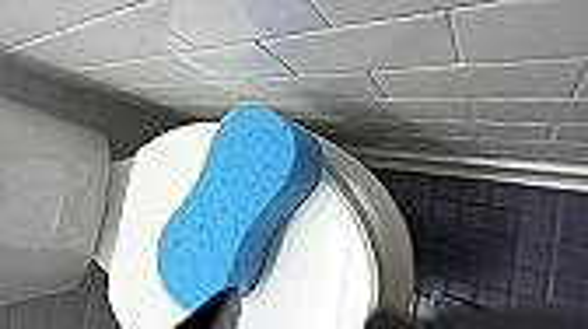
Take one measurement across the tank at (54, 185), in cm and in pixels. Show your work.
True size ≈ 34.5 cm
Endpoints: (54, 117), (54, 292)
Size in pixels = 292 - 117 = 175 px
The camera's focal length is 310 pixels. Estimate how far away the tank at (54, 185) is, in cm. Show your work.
Distance = focal length * true size / size in pixels = 310 * 34.5 / 175 = 61.1 cm
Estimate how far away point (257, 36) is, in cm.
27.3
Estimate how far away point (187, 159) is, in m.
0.467
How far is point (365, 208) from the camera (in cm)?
32.9
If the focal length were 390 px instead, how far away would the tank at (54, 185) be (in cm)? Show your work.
Distance = focal length * true size / size in pixels = 390 * 34.5 / 175 = 76.9 cm
